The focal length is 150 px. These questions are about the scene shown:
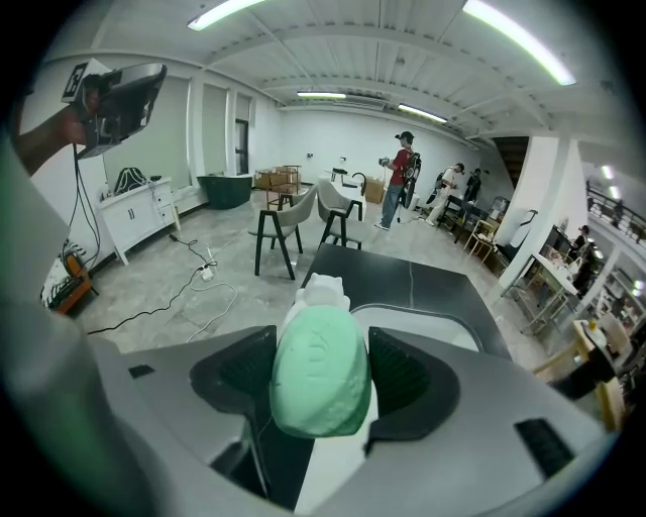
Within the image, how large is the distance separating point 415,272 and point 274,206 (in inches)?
109.50

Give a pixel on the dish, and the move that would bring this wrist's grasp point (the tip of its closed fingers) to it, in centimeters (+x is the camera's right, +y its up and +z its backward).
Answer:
(320, 290), offset (0.2, 0.2, -10.9)

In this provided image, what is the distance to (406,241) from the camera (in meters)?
2.40

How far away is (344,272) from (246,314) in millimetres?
991

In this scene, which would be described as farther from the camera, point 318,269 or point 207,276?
point 207,276

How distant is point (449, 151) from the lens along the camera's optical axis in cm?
341.8

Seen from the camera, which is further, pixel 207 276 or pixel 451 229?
pixel 451 229

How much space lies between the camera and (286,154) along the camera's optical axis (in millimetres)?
4741

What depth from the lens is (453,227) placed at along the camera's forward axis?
131.68 inches

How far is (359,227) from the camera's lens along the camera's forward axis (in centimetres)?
140.9

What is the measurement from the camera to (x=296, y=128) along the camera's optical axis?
418.1 cm

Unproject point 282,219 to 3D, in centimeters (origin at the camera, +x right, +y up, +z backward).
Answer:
(-29.0, 24.5, -101.4)

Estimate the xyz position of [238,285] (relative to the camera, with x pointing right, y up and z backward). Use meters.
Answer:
(-0.749, -0.266, -1.216)

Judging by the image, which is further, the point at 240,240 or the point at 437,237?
the point at 437,237

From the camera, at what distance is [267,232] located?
3.682 ft

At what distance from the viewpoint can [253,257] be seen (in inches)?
61.19

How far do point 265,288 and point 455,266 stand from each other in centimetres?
268.5

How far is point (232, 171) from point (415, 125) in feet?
17.32
